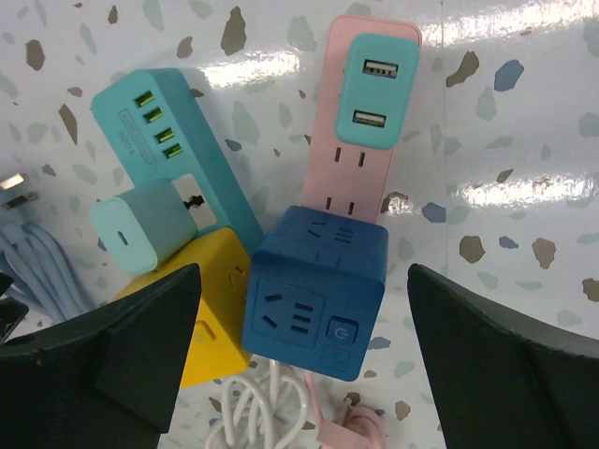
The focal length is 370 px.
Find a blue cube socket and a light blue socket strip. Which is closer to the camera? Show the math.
Blue cube socket: pixel (319, 267), depth ≈ 15.4 cm
Light blue socket strip: pixel (129, 133), depth ≈ 21.1 cm
Compare the depths: 15.4 < 21.1
Closer: blue cube socket
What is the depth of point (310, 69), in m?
0.205
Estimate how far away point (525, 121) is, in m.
0.192
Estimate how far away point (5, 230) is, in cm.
28.4
